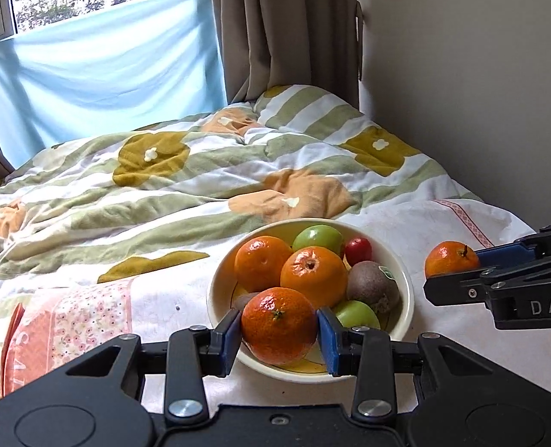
is the small tangerine at 279,326 nearer to camera compared to the cream fruit bowl at 408,289
Reply YES or NO. YES
Estimate depth: the spot at 28,111. I need it in inches. 43.6 in
what is distance of the spot at 190,215 to the camera
I need it in inches. 28.4 in
Measured from the camera, is the spot at 455,216 farther than the spot at 244,137? Reply YES or NO. NO
